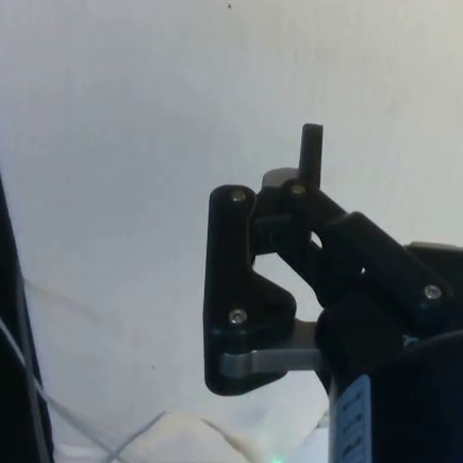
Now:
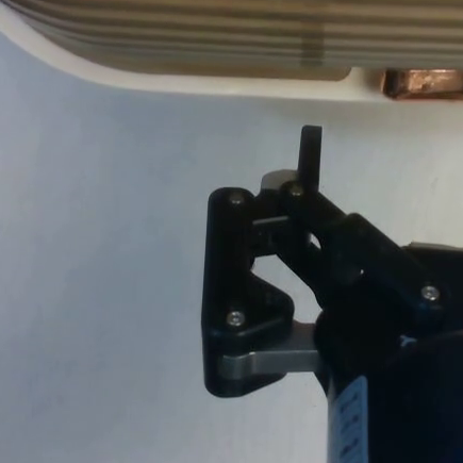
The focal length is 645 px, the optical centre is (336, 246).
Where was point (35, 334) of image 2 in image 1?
[70, 94]
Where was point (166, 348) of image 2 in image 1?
[186, 105]
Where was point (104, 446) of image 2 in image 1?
[145, 193]
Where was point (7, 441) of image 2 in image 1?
[63, 190]
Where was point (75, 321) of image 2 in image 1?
[102, 81]
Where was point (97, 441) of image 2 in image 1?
[138, 189]
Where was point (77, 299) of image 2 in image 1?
[101, 60]
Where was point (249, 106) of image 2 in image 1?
out of view
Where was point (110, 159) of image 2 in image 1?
out of view
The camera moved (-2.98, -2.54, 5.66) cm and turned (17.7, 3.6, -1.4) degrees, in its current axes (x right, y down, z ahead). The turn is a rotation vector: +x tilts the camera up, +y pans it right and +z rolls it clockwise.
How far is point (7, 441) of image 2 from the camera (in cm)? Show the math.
Match in image 1: (63, 190)
Lens distortion: too large to triangulate
Depth by eye ≈ 46.3 cm
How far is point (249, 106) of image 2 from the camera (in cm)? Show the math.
Match in image 1: out of view, so can't triangulate
Depth by eye ≈ 37.7 cm
